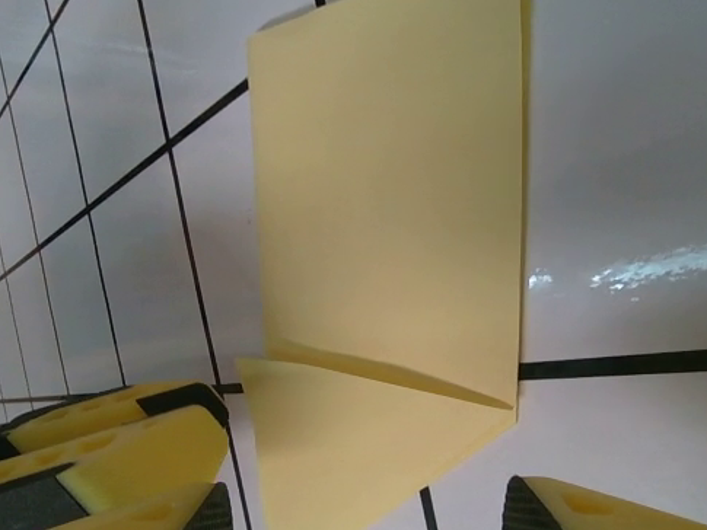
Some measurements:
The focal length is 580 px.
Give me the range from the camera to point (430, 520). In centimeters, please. 15.3 cm
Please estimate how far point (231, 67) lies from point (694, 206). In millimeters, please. 150 mm
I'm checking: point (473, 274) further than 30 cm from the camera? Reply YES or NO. NO
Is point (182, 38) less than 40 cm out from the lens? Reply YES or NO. YES
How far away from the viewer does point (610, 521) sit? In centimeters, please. 7.1 cm
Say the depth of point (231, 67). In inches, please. 7.7 in
